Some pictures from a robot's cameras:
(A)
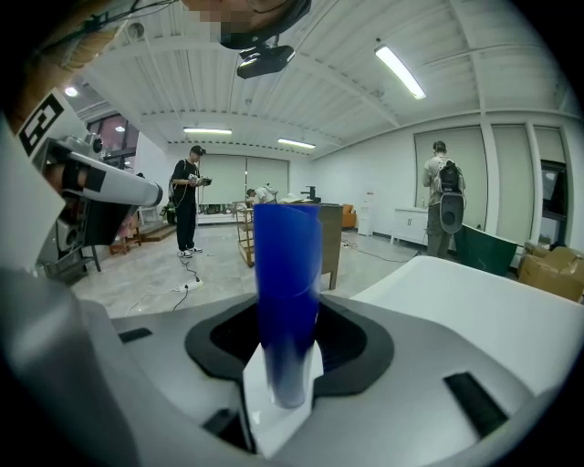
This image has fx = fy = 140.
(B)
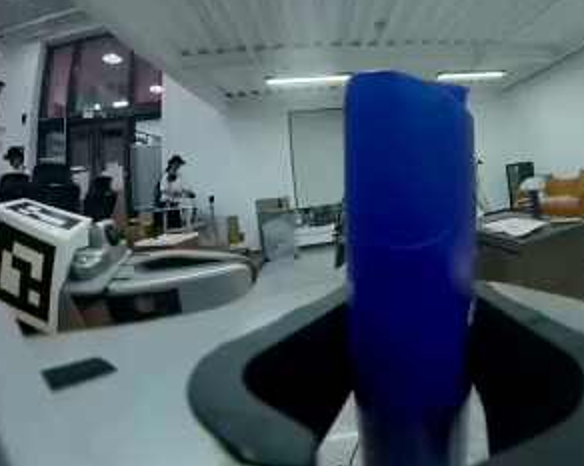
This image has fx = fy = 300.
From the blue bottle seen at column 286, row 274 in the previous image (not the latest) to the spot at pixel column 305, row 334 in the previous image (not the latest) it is 4 centimeters.
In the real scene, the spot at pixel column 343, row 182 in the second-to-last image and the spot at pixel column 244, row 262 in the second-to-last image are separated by 376 centimeters, point to point.
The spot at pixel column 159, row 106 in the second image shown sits 598 centimeters from the camera.
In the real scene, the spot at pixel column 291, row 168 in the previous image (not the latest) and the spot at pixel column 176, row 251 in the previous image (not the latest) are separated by 457 centimeters, point to point.
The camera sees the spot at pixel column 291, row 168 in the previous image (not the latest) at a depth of 505 centimeters.
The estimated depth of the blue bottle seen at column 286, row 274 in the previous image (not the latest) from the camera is 6 centimeters.
